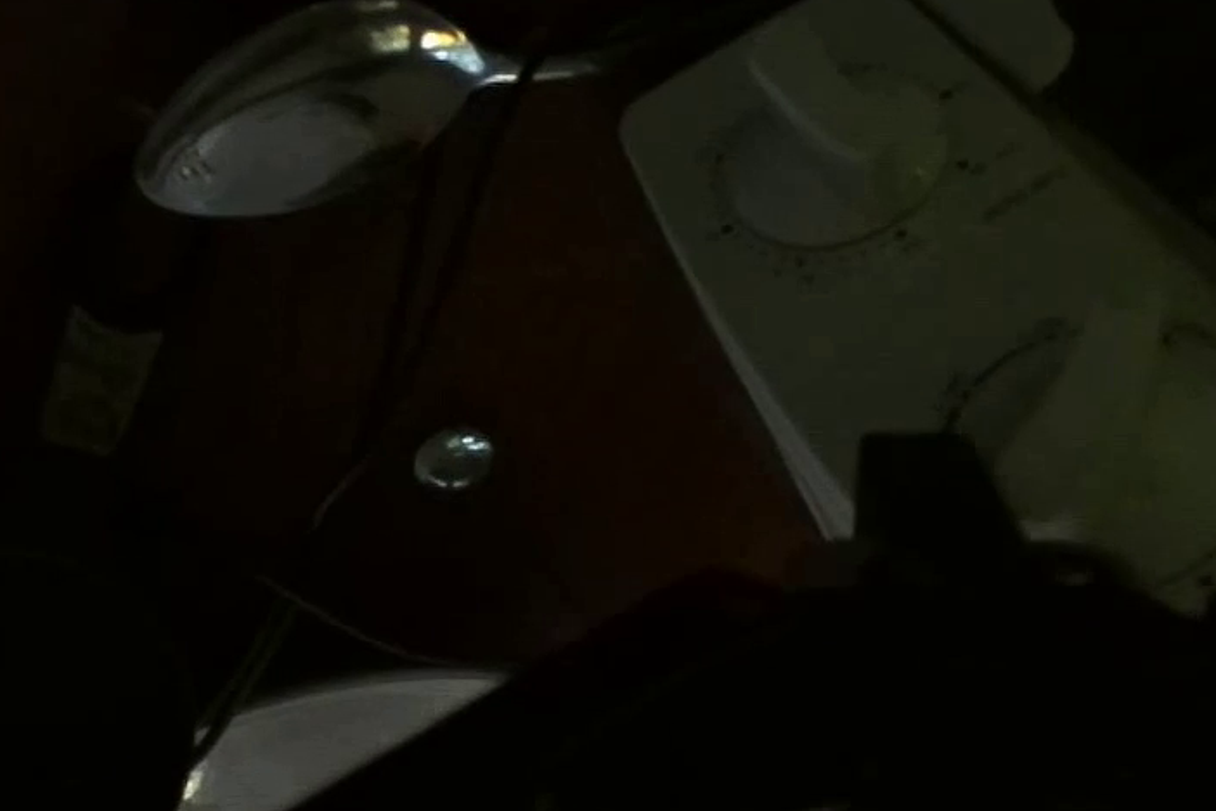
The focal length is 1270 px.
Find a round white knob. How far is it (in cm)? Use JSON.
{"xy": [828, 167], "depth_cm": 21.2}
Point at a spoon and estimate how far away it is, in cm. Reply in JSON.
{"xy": [319, 103], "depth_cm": 22.0}
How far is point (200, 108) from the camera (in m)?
0.21
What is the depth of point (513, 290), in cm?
29.8
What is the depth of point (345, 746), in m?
0.39
